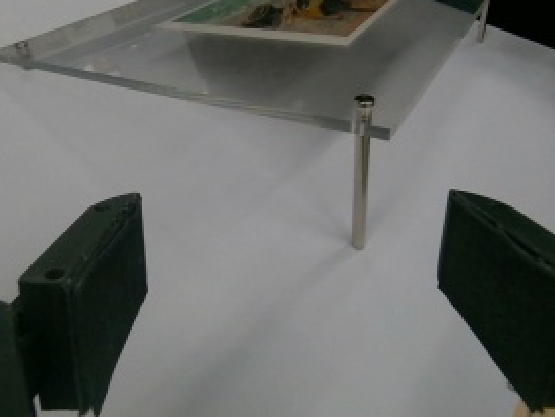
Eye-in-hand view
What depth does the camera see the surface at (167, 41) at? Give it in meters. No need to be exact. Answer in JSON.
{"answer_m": 0.25}
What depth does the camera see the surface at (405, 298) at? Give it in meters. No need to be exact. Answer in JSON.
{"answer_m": 0.19}
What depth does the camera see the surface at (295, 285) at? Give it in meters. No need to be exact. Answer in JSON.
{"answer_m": 0.18}
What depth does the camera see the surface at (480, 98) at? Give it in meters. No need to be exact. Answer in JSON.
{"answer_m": 0.33}
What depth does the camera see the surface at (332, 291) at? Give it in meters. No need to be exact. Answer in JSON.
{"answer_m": 0.19}
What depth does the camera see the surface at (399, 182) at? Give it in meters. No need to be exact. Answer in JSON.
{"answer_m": 0.24}
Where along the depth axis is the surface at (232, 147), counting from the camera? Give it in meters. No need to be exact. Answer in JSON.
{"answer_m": 0.24}
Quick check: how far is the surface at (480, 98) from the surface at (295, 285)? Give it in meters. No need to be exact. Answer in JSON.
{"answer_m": 0.23}
